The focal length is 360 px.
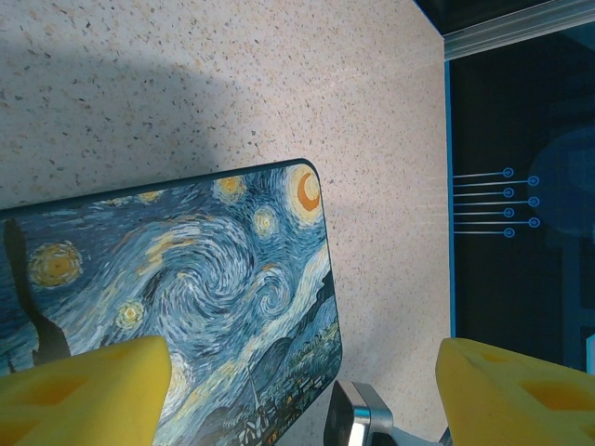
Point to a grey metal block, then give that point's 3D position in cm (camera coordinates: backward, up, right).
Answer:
(358, 421), at (-18.4, -10.2, 3.1)

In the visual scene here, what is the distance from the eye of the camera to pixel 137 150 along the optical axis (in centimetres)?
19.5

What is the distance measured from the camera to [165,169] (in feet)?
0.686

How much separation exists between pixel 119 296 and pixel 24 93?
110mm

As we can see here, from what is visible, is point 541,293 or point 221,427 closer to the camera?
point 221,427

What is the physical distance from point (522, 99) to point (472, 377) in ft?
2.366

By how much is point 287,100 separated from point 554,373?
268 millimetres

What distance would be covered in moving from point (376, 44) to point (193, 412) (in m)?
0.433

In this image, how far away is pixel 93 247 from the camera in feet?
0.346

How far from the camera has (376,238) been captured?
0.424m

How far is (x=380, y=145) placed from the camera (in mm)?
436

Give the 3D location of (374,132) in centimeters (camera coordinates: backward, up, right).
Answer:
(-42.3, 10.6, 9.0)

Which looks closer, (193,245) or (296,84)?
(193,245)

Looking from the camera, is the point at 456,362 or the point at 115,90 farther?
the point at 115,90

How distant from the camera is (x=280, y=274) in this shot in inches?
6.79

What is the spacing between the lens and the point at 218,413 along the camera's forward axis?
0.143m

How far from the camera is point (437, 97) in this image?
621 mm

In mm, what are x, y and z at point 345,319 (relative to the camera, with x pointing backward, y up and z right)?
(-365, -98, 48)
